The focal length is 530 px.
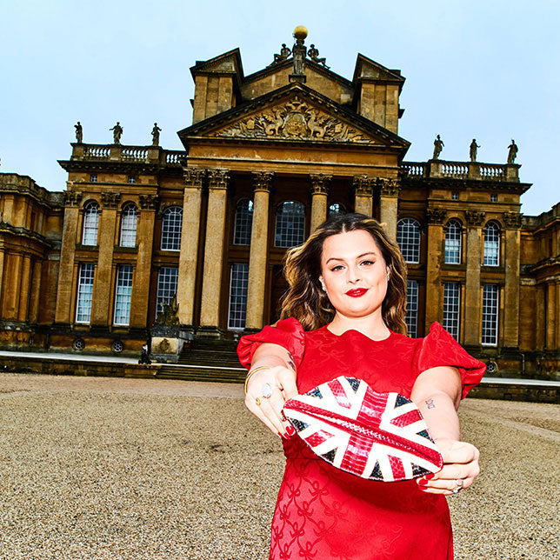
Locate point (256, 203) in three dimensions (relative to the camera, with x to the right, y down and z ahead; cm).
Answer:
(-115, -369, 2536)

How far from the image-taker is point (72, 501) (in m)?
4.96

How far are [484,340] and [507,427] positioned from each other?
2018cm

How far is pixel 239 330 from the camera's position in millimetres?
28047

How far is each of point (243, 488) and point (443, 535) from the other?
418 cm

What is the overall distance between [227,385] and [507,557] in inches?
515

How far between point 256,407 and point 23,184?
3379 centimetres

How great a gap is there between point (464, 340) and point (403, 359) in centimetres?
2828

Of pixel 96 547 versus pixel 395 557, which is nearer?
pixel 395 557

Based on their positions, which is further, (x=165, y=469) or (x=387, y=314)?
(x=165, y=469)

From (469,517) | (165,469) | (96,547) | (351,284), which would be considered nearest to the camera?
(351,284)

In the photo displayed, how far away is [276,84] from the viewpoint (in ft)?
105

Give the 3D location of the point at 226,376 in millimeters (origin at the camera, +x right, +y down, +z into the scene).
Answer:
(-1844, 3344, 18250)

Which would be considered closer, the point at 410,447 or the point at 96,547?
the point at 410,447

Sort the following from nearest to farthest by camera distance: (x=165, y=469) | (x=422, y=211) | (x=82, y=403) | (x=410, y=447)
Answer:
1. (x=410, y=447)
2. (x=165, y=469)
3. (x=82, y=403)
4. (x=422, y=211)

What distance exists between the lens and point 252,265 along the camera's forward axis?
81.7 ft

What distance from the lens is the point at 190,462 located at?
655 cm

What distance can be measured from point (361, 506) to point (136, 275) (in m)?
29.3

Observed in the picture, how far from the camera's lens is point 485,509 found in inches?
212

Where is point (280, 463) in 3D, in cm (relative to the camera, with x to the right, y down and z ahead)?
(1, 236, 682)

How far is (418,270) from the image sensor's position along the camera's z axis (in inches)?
1168

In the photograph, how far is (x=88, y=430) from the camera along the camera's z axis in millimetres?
8117

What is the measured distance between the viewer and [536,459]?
7867mm
